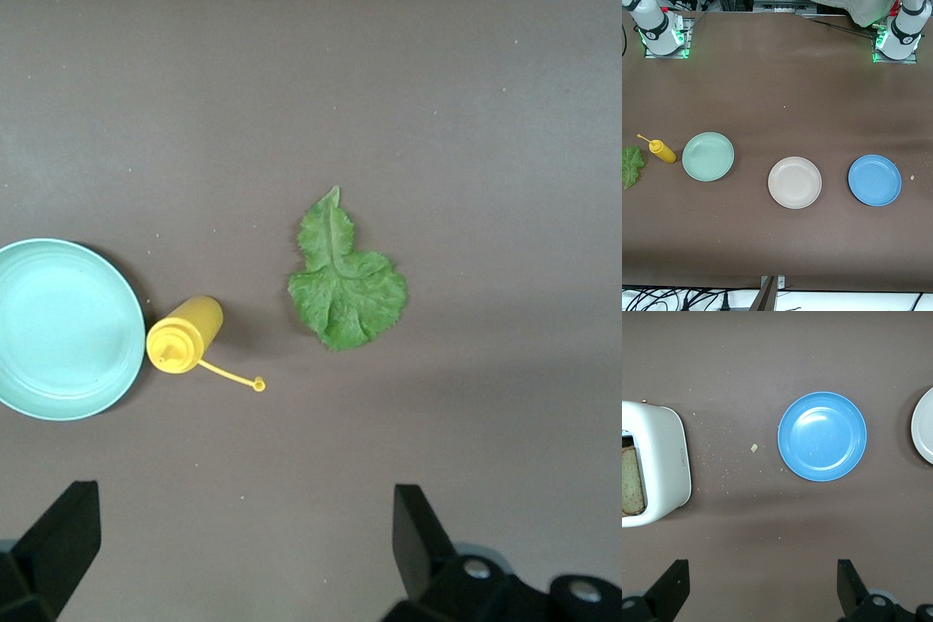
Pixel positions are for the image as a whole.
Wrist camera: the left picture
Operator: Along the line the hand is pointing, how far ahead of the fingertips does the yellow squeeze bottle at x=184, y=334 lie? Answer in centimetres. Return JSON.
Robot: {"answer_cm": 24.3}
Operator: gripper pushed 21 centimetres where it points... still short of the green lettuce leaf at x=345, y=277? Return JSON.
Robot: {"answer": true}
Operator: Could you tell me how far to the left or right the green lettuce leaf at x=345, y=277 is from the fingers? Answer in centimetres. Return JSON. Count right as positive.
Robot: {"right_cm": 7.8}
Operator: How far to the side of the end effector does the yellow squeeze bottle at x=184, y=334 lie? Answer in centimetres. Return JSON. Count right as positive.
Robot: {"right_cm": -6.7}
